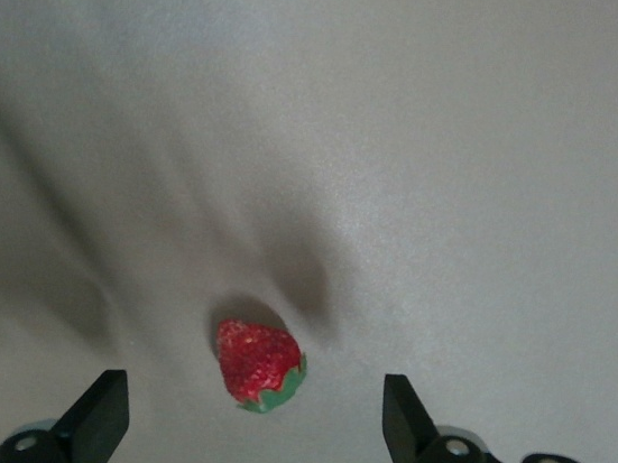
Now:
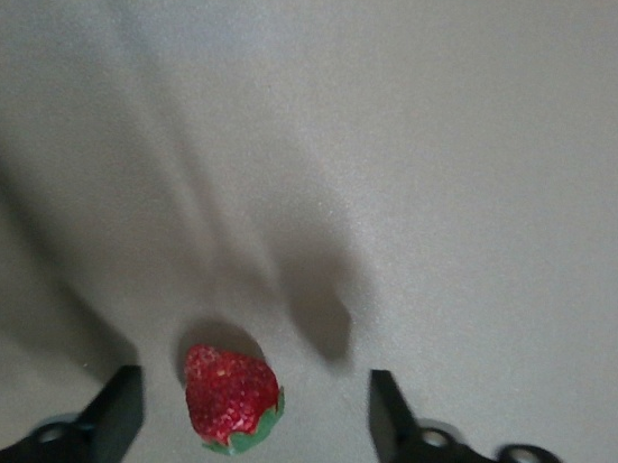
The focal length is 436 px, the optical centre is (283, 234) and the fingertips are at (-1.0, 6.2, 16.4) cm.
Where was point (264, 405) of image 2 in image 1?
[288, 365]
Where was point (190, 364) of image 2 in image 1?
[221, 336]
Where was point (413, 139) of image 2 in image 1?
[405, 125]
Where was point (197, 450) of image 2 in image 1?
[233, 411]
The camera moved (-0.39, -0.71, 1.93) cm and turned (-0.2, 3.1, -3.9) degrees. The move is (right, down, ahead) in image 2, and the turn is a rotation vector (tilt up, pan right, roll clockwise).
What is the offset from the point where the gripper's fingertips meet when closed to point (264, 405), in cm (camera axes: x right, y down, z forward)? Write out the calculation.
Same point in image 1: (288, 365)
Lens distortion: small
Corrected for the turn = (288, 365) rotated by (0.2, -3.1, 3.9) degrees = (256, 363)
Parallax in y = 363 - 405 = -42 px
Pixels from centre = 363 - 234 = 129 px
Depth = (focal length * move down - pixels from centre * move ahead) / parallax = (436 * (-0.71) - 129 * 1.93) / (-42) = (-309.56 - 248.97) / (-42) = -558.53 / (-42) = 13.3 cm
Right of the camera = (x - centre x) * depth / focal length = (264 - 283) * 13.3 / 436 = -0.6 cm
Down from the camera = (y - centre y) * depth / focal length = (405 - 234) * 13.3 / 436 = 5.2 cm
From the fingertips = (right, down, depth) - fingertips = (-0.6, 5.2, 13.3) - (-1.0, 6.2, 16.4) = (0.4, -1.0, -3.1) cm
Between the fingers? maybe
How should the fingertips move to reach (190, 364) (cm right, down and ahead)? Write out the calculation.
Same point in image 1: (221, 336)
Lens distortion: small
Corrected for the turn = (221, 336) rotated by (0.2, -3.1, 3.9) degrees = (190, 330)
Parallax in y = 330 - 364 = -34 px
Pixels from centre = 330 - 234 = 96 px
Depth = (focal length * move down - pixels from centre * move ahead) / parallax = (436 * (-0.71) - 96 * 1.93) / (-34) = (-309.56 - 185.28) / (-34) = -494.84 / (-34) = 14.6 cm
Right of the camera = (x - centre x) * depth / focal length = (190 - 283) * 14.6 / 436 = -3.1 cm
Down from the camera = (y - centre y) * depth / focal length = (364 - 234) * 14.6 / 436 = 4.4 cm
From the fingertips = (right, down, depth) - fingertips = (-3.1, 4.4, 14.6) - (-1.0, 6.2, 16.4) = (-2.1, -1.8, -1.8) cm
Between the fingers? no
